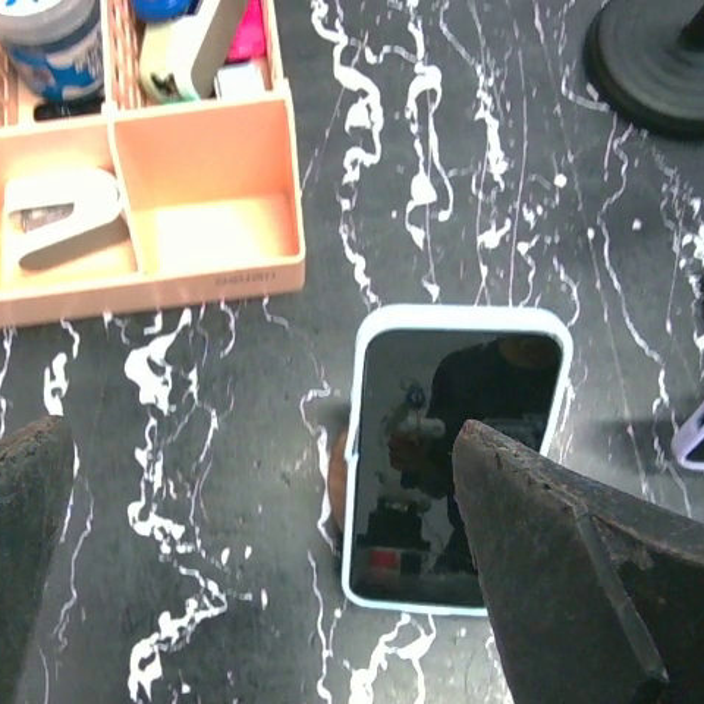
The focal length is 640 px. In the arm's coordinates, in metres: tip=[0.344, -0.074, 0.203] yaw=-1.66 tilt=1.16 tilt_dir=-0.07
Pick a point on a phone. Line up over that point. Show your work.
Phone: pixel (458, 363)
Where the gripper would land: (280, 493)
Error right in the image: about 0.066 m
Error up in the image: about 0.036 m
Image right, in the arm's axes = (cos(yaw), sin(yaw)) = (cos(-1.66), sin(-1.66)) = (-0.089, -0.996)
Image up, in the arm's axes = (-sin(yaw), cos(yaw)) = (0.996, -0.089)
Move = error right * image right + error up * image up = 0.066 * (-0.089, -0.996) + 0.036 * (0.996, -0.089) = (0.030, -0.069) m
New position = tip + move = (0.344, -0.074) + (0.030, -0.069) = (0.374, -0.143) m
Distance to move = sqrt(0.030^2 + (-0.069)^2) = 0.075 m
Lined up already (within 0.02 m)? 0.075 >= 0.02, so no
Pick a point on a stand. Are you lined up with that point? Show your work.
Stand: pixel (687, 59)
Where the gripper would land: (280, 493)
Error right in the image: about 0.239 m
Error up in the image: about 0.246 m
Image right, in the arm's axes = (cos(yaw), sin(yaw)) = (cos(-1.66), sin(-1.66)) = (-0.089, -0.996)
Image up, in the arm's axes = (-sin(yaw), cos(yaw)) = (0.996, -0.089)
Move = error right * image right + error up * image up = 0.239 * (-0.089, -0.996) + 0.246 * (0.996, -0.089) = (0.224, -0.260) m
New position = tip + move = (0.344, -0.074) + (0.224, -0.260) = (0.568, -0.334) m
Distance to move = sqrt(0.224^2 + (-0.260)^2) = 0.343 m
Lined up (within 0.02 m)? 0.343 >= 0.02, so no
